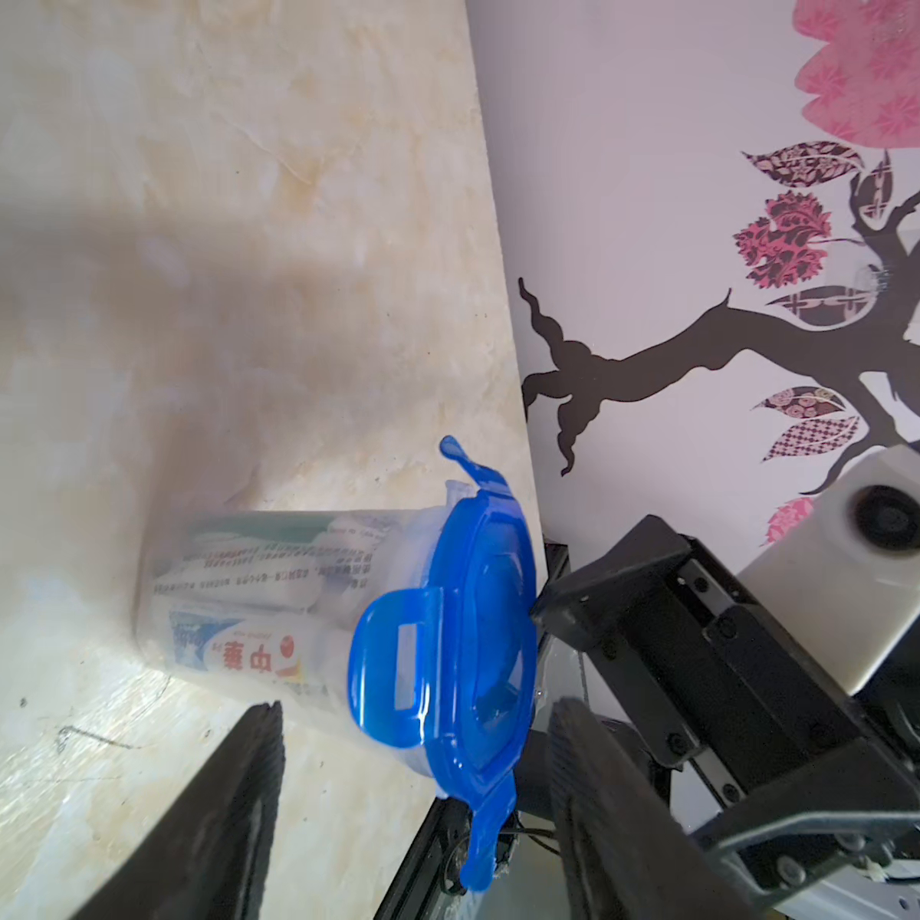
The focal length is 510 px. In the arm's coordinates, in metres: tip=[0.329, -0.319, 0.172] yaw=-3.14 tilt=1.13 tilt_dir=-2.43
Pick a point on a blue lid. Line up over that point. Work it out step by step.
Blue lid: pixel (442, 656)
Going straight down, the gripper lands at: (23, 638)
Offset right in the image ~ 0.036 m
Offset up in the image ~ 0.005 m, ignoring height (the point only appears below the landing spot because of the viewpoint)
Image right, in the arm's axes = (cos(yaw), sin(yaw)) = (cos(-3.14), sin(-3.14)) = (-1.000, -0.002)
Image up, in the arm's axes = (-sin(yaw), cos(yaw)) = (0.002, -1.000)
Move = offset right * image right + offset up * image up = 0.036 * (-1.000, -0.002) + 0.005 * (0.002, -1.000) = (-0.036, -0.005) m
Goal = tip + move = (0.329, -0.319) + (-0.036, -0.005) = (0.293, -0.324) m
Distance to move = sqrt((-0.036)**2 + (-0.005)**2) = 0.036 m
Lined up already (within 0.02 m)? 0.036 >= 0.02, so no
